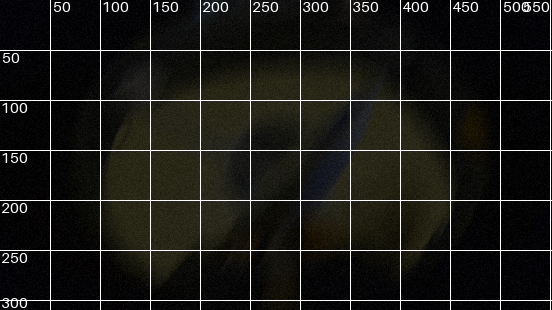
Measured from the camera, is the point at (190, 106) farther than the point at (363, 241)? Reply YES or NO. YES.
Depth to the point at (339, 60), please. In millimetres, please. Around 361 mm.
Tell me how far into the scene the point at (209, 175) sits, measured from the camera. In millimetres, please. Around 199 mm.
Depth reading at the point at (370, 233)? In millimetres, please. Around 147 mm.
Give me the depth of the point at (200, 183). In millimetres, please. Around 191 mm.
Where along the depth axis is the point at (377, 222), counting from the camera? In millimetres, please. Around 154 mm.
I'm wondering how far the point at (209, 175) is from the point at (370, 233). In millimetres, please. Around 278 mm.
